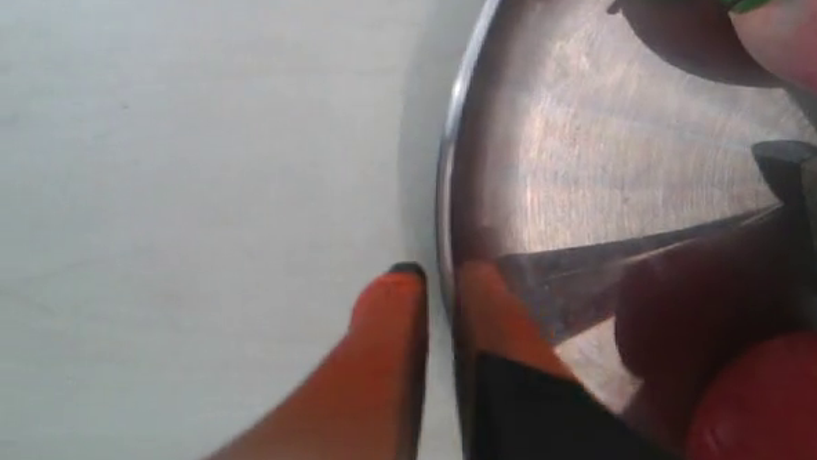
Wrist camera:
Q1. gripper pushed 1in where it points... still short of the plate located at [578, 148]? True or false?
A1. true

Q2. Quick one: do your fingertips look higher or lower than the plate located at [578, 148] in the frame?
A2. lower

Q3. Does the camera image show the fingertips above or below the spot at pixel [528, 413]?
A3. above

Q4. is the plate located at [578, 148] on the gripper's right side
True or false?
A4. true

